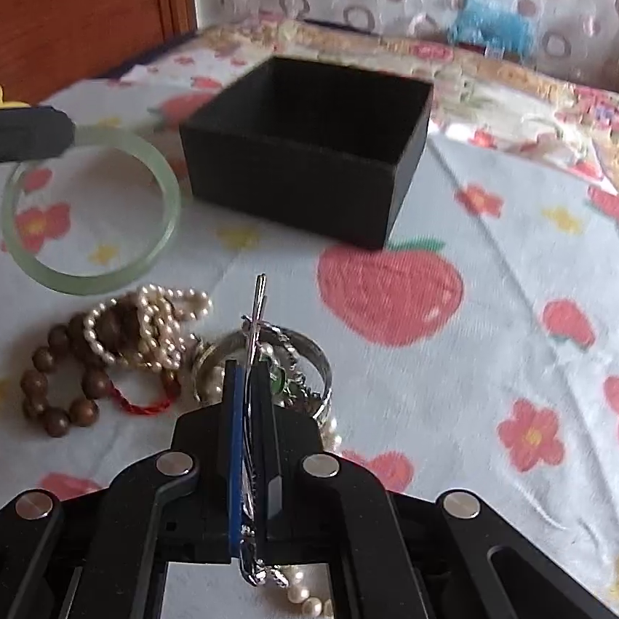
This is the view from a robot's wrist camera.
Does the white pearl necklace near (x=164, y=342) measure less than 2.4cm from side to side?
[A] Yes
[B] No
[B] No
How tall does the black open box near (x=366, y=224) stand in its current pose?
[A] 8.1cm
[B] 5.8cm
[B] 5.8cm
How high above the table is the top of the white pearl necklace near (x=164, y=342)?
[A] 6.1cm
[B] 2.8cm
[B] 2.8cm
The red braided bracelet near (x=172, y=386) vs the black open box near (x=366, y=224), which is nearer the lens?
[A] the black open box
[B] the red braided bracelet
[B] the red braided bracelet
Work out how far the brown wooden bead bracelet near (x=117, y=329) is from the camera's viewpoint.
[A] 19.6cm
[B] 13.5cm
[A] 19.6cm
